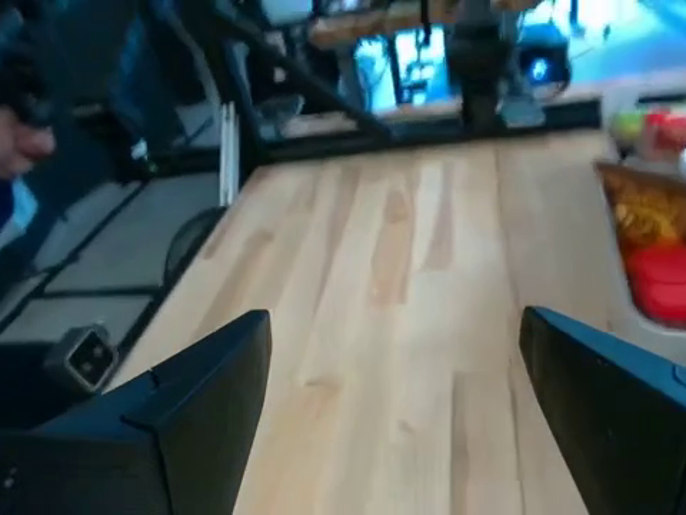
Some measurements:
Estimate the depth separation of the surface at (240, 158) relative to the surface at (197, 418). I'd say 27.2in.
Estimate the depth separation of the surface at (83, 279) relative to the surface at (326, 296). I'd say 71.3in.
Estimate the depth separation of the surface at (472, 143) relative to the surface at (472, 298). I'd say 9.6in.
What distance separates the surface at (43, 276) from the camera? Maybe 95.4in.
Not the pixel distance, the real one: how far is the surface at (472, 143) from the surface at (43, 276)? I get 97.0in.
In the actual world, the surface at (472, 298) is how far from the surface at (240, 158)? 19.0in
